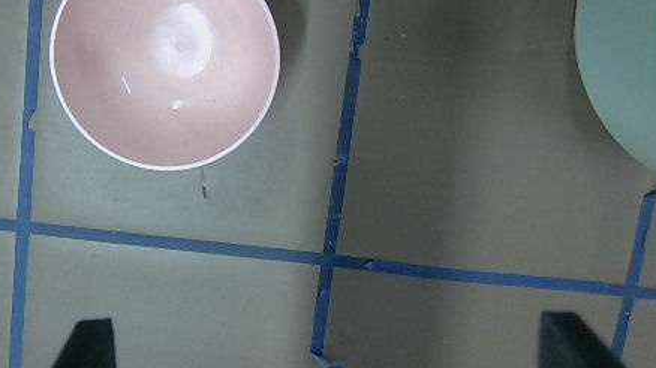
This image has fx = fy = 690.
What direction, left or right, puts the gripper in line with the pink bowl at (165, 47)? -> left
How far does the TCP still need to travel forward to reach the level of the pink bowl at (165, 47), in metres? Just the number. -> 0.350
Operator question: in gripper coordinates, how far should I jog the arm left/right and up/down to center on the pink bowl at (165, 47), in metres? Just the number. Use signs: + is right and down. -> (-0.089, -0.047)
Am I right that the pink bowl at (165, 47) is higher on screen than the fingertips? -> yes
